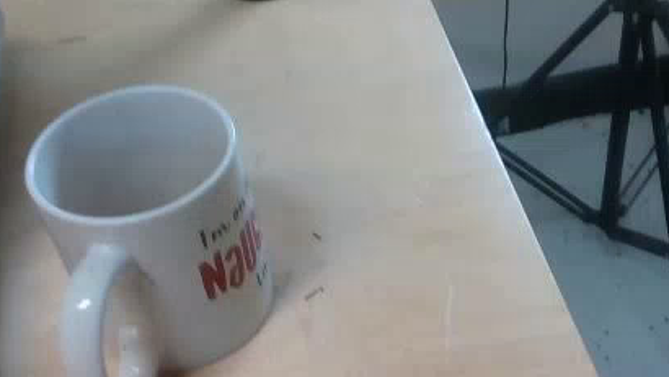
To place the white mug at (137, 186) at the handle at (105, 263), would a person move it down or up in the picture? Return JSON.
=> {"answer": "down"}
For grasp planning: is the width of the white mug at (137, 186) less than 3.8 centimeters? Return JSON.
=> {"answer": false}
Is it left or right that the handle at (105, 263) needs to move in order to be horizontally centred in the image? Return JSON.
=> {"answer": "right"}
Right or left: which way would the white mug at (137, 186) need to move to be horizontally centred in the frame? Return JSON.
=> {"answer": "right"}
